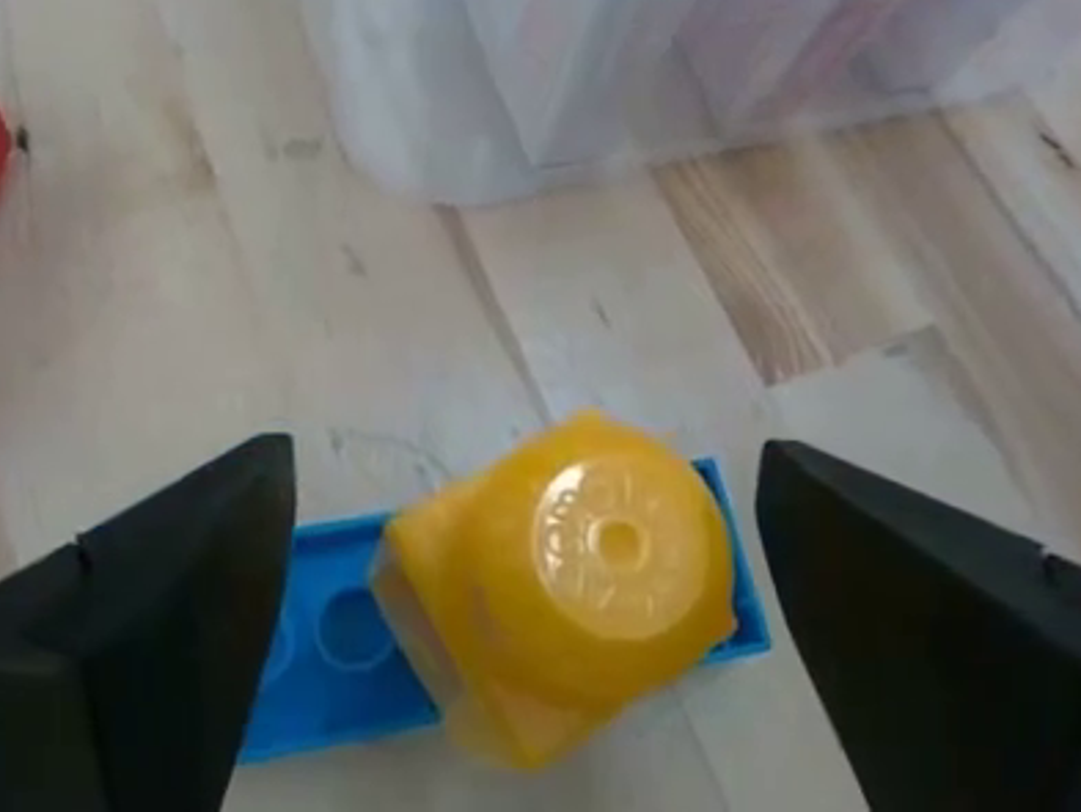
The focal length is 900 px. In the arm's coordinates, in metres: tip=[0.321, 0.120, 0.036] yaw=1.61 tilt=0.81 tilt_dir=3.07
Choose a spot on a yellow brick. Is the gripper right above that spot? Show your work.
Yellow brick: pixel (570, 562)
Where the gripper would land: (532, 472)
Gap right in the picture ≈ -0.001 m
Gap up in the picture ≈ -0.014 m
Picture right, in the arm's axes = (cos(yaw), sin(yaw)) = (cos(1.61), sin(1.61)) = (-0.039, 0.999)
Picture up, in the arm's axes = (-sin(yaw), cos(yaw)) = (-0.999, -0.039)
Move = gap right × picture right + gap up × picture up = -0.001 × (-0.039, 0.999) + (-0.014) × (-0.999, -0.039) = (0.014, 0.000) m
Target = tip + move = (0.321, 0.120) + (0.014, 0.000) = (0.335, 0.120) m
Distance to move = √(0.014² + 0.000²) = 0.014 m
Lined up (within 0.02 m)? 0.014 < 0.02, so yes
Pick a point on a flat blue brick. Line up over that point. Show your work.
Flat blue brick: pixel (336, 645)
Where the gripper would land: (532, 472)
Gap right in the picture ≈ -0.023 m
Gap up in the picture ≈ -0.016 m
Picture right, in the arm's axes = (cos(yaw), sin(yaw)) = (cos(1.61), sin(1.61)) = (-0.039, 0.999)
Picture up, in the arm's axes = (-sin(yaw), cos(yaw)) = (-0.999, -0.039)
Move = gap right × picture right + gap up × picture up = -0.023 × (-0.039, 0.999) + (-0.016) × (-0.999, -0.039) = (0.017, -0.022) m
Target = tip + move = (0.321, 0.120) + (0.017, -0.022) = (0.338, 0.098) m
Distance to move = √(0.017² + (-0.022)²) = 0.028 m
Lined up before moving (within 0.02 m)? 0.028 ≥ 0.02, so no
